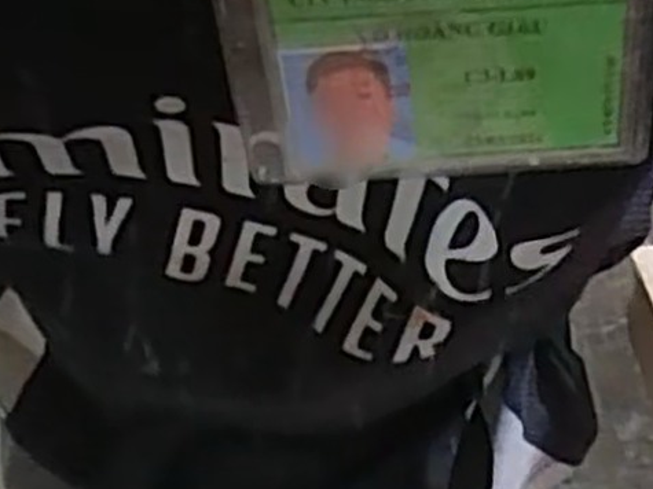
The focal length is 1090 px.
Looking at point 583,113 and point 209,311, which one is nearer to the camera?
point 583,113

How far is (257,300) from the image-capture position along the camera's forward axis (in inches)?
16.62

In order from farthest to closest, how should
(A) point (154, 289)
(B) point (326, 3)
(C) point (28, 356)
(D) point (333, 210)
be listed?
(C) point (28, 356) > (A) point (154, 289) > (D) point (333, 210) > (B) point (326, 3)

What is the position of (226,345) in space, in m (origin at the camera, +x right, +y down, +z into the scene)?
(-0.039, 0.040, 0.441)

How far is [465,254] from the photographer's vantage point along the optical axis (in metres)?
0.343

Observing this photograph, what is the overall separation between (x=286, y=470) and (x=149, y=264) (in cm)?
20.7

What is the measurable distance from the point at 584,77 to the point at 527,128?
20 millimetres

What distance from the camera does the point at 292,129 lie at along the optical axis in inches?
10.67

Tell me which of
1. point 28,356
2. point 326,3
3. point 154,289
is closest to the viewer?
point 326,3

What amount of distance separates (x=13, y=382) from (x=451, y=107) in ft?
1.477

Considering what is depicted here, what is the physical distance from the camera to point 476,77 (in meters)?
0.259

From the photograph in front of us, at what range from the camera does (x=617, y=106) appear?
0.861 feet

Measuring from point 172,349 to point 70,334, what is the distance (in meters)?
0.051

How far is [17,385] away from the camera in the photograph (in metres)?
0.645

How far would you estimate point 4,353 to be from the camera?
24.86 inches

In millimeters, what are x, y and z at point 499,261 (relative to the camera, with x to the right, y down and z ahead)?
(54, 5, 335)

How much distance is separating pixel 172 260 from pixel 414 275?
102 millimetres

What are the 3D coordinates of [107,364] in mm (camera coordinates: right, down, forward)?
(-93, 52, 479)

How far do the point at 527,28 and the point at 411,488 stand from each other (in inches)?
14.87

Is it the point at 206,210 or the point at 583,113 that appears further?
the point at 206,210

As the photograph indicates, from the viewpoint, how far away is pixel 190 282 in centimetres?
42.0

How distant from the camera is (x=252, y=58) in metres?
0.260

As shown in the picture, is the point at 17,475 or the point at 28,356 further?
the point at 17,475
